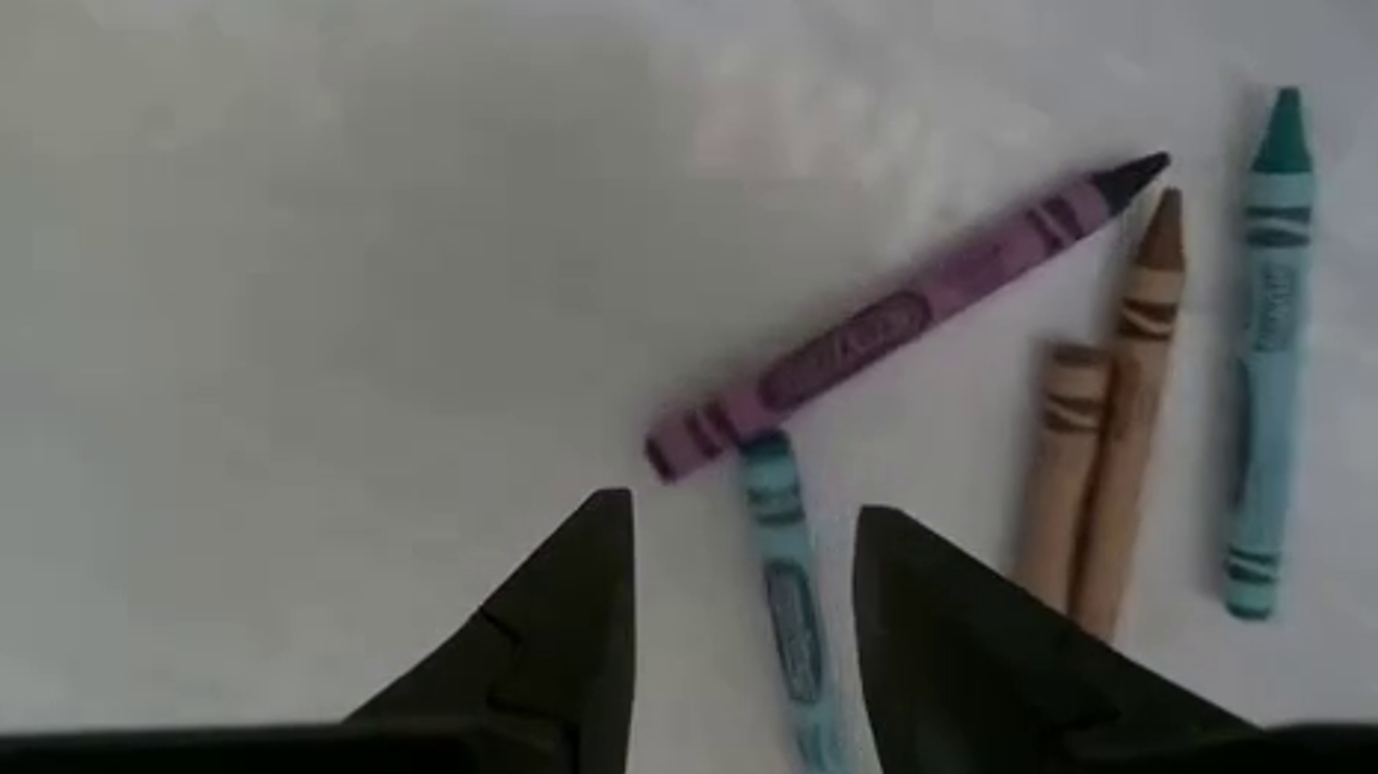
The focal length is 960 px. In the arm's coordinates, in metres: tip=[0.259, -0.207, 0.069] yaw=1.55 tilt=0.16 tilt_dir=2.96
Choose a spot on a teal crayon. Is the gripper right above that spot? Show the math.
Teal crayon: pixel (795, 630)
Where the gripper would land: (723, 445)
Offset right in the picture ≈ 0.014 m
Offset up in the picture ≈ -0.035 m
Picture right, in the arm's axes = (cos(yaw), sin(yaw)) = (cos(1.55), sin(1.55)) = (0.021, 1.000)
Picture up, in the arm's axes = (-sin(yaw), cos(yaw)) = (-1.000, 0.021)
Move = offset right × picture right + offset up × picture up = 0.014 × (0.021, 1.000) + (-0.035) × (-1.000, 0.021) = (0.035, 0.013) m
New position = tip + move = (0.259, -0.207) + (0.035, 0.013) = (0.294, -0.194) m
Distance to move = √(0.035² + 0.013²) = 0.037 m
Lined up (within 0.02 m)? 0.037 ≥ 0.02, so no
